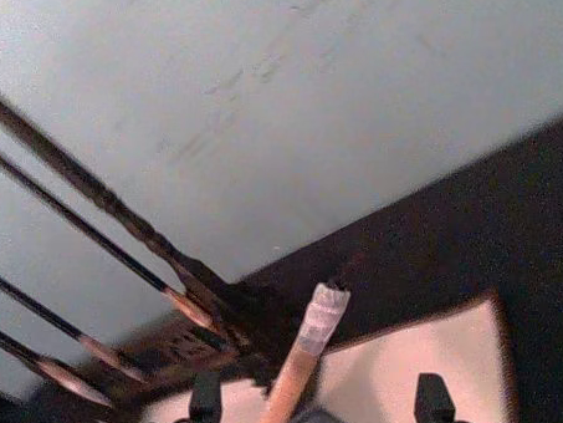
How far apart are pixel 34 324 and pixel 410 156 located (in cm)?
67.8

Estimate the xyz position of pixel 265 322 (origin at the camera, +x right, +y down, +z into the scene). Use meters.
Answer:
(-0.011, 0.079, 0.345)

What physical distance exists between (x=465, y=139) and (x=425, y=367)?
0.205m

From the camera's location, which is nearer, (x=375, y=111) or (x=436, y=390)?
(x=436, y=390)

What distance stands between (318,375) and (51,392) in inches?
25.60

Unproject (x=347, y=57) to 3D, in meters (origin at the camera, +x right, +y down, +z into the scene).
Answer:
(0.052, -0.121, 0.389)

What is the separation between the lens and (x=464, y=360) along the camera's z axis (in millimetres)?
284

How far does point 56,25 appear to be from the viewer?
42.4 centimetres

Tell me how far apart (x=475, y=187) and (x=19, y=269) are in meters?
0.622

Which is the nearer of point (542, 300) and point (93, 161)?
point (542, 300)

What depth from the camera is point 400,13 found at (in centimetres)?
35.8

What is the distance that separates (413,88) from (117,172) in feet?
1.033

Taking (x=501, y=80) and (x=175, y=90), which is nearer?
(x=501, y=80)

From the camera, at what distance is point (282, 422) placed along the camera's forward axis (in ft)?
0.782

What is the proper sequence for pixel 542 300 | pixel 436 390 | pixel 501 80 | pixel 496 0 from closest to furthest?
1. pixel 436 390
2. pixel 542 300
3. pixel 496 0
4. pixel 501 80

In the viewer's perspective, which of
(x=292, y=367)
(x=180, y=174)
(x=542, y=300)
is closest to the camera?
(x=292, y=367)

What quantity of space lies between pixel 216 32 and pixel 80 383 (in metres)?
0.336

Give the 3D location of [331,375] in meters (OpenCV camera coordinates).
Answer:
(0.037, 0.122, 0.358)

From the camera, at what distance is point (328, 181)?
0.473m

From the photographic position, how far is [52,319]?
0.380 metres

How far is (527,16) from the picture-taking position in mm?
340

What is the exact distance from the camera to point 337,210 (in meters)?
0.496

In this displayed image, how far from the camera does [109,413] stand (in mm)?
493
